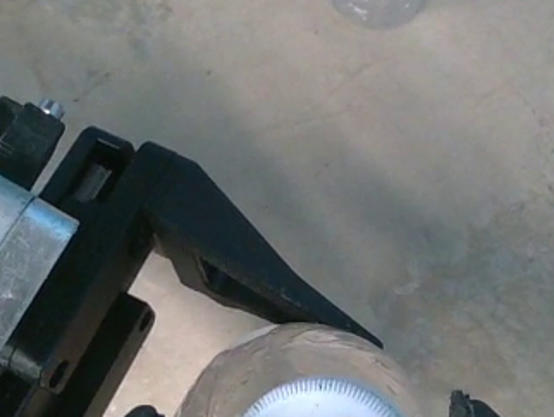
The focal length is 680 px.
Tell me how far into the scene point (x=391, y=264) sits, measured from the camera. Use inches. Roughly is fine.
15 in.
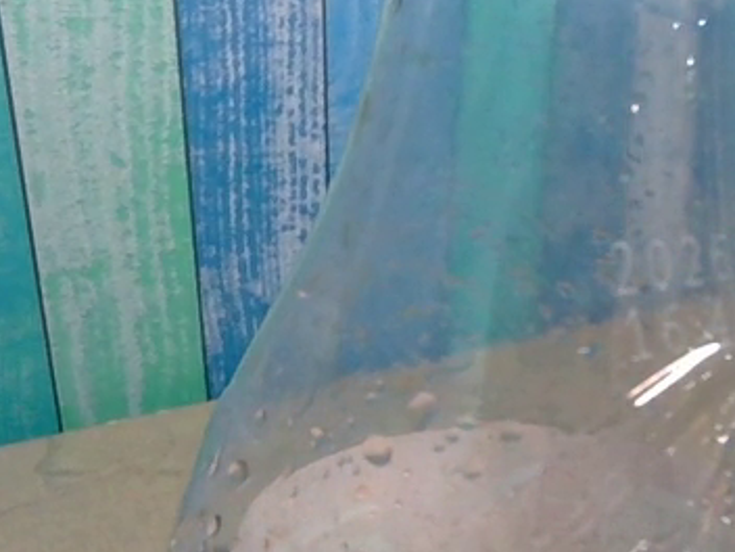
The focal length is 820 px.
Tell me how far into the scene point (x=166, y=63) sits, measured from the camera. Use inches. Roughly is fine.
20 in.
